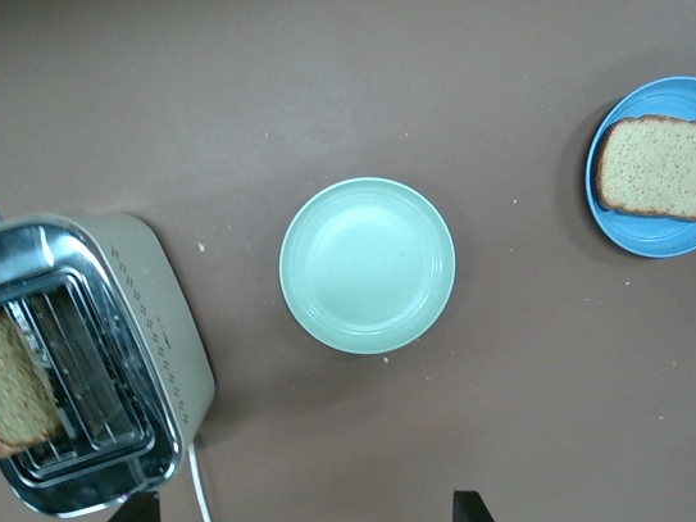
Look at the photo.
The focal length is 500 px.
Q1. In a right-to-left scan of the image, is the toaster met after or before the midpoint?
A1. after

Q2. To close up the packing gap between the gripper and the toaster, which direction should the toaster be pushed, as seen from the camera, left or right?
A2. right

